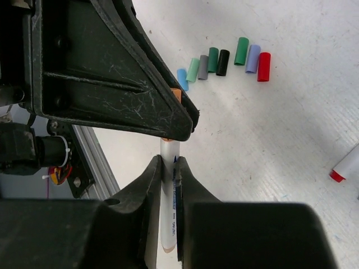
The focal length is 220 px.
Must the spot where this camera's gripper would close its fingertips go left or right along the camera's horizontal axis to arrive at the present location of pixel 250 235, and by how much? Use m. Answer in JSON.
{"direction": "right", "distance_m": 0.017}

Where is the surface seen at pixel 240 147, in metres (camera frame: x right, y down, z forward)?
(0.072, 0.012, 0.261)

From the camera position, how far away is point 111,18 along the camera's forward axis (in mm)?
102

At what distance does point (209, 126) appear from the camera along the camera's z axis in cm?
28.5

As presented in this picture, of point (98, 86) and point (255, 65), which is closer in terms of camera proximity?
point (98, 86)

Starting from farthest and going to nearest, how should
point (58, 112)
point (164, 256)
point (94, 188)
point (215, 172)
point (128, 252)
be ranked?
point (94, 188), point (164, 256), point (215, 172), point (58, 112), point (128, 252)

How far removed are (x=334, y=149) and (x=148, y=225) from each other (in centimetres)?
20.3

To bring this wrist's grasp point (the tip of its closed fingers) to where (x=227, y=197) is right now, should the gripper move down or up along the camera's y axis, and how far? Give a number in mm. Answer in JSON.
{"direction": "down", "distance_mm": 57}

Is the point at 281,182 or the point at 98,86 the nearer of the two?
the point at 98,86

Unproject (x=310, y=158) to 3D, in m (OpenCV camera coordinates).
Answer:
(0.132, 0.021, 0.220)

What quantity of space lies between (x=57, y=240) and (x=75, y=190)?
1.514 feet

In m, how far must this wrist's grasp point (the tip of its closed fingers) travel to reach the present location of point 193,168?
0.152

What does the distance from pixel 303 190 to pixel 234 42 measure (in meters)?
0.187

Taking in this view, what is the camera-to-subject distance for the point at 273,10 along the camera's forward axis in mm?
243

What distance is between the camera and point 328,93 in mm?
212

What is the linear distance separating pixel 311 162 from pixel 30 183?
0.634m

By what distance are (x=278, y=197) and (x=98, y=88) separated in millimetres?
212

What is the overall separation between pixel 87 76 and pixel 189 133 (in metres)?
0.063

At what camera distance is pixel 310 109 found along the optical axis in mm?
221

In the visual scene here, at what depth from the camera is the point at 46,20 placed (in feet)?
0.325

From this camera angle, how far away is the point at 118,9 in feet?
0.409

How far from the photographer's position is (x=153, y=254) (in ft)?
0.346

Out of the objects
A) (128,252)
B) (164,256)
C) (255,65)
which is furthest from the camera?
(164,256)

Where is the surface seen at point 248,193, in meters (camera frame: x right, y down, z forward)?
(0.080, 0.065, 0.254)

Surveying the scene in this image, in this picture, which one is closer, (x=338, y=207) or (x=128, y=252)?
(x=128, y=252)

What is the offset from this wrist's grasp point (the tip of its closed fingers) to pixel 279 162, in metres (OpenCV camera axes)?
(0.114, 0.010, 0.087)

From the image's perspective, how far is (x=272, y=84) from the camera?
0.242 meters
